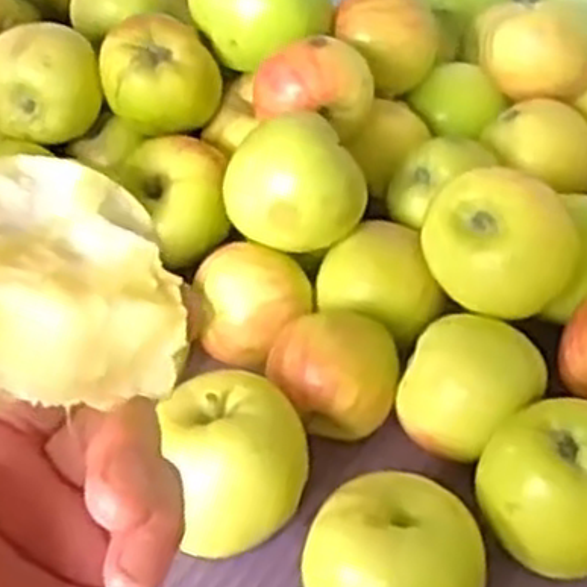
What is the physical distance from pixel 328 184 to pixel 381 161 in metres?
0.08

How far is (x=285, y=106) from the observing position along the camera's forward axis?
0.51 meters

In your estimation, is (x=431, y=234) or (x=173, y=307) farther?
(x=431, y=234)

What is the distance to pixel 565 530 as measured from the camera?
1.306 ft

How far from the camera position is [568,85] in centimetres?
55.8

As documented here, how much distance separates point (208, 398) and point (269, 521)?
5.3 cm

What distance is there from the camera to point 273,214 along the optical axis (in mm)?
469

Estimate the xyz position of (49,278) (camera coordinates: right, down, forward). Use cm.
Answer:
(-4.7, -0.3, 20.8)

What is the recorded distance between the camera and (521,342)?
456 mm

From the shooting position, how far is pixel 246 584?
1.447 ft

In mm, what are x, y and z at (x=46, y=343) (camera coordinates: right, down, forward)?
(-47, 9, 207)

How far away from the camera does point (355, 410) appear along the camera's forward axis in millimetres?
453

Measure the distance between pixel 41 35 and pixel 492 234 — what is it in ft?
0.82

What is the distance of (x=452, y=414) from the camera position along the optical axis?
0.45m

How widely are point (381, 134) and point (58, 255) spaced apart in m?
0.36

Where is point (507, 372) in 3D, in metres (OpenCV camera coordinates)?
(0.089, 0.032, 0.451)

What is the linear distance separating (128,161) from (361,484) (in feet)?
0.71

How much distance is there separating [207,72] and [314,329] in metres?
0.16

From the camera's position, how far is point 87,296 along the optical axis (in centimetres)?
21.0
